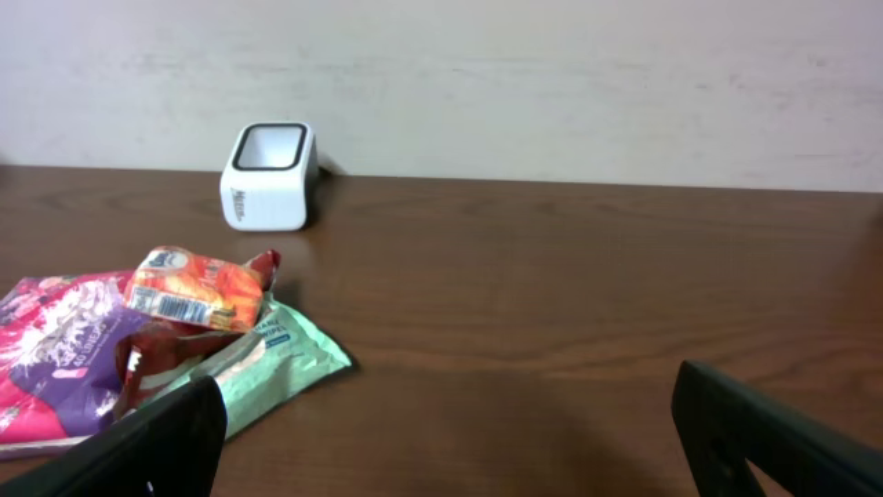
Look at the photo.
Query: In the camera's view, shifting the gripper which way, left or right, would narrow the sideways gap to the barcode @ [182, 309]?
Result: Left.
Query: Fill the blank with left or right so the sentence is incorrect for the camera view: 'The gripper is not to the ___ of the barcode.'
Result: Right.
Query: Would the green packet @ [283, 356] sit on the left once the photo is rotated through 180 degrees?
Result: No.
